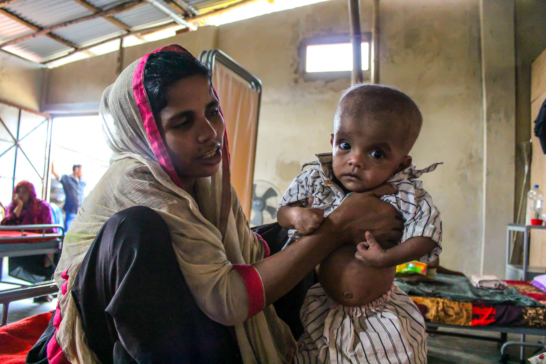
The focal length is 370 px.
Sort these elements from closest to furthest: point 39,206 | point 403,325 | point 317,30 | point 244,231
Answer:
point 403,325
point 244,231
point 39,206
point 317,30

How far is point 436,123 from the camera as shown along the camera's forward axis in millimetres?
5562

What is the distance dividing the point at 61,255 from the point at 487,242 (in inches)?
216

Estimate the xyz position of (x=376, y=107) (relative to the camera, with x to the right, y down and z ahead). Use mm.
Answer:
(301, -217, 1081)

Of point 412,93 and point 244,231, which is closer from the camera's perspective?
point 244,231

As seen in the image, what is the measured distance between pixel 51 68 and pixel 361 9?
680 centimetres

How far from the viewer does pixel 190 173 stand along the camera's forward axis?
3.59ft

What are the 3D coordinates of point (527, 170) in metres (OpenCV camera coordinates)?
(3.45, -0.15, 5.05)

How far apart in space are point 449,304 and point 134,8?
681 cm

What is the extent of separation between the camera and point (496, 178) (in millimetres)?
5199

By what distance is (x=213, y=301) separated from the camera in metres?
0.87

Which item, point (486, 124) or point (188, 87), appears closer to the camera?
point (188, 87)

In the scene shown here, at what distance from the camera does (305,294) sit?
58.3 inches

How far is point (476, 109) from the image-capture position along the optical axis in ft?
17.9

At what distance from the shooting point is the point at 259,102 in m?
3.68

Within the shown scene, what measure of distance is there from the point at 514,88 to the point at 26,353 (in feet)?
20.0

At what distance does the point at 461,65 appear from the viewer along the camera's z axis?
557 centimetres

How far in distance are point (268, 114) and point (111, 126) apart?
17.5 ft

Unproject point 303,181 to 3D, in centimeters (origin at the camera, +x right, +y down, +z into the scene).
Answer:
(10, 0, 123)

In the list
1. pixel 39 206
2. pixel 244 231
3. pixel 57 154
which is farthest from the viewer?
pixel 57 154

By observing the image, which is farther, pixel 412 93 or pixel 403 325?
pixel 412 93

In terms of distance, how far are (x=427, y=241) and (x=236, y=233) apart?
1.86 feet

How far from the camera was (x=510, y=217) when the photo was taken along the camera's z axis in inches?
201
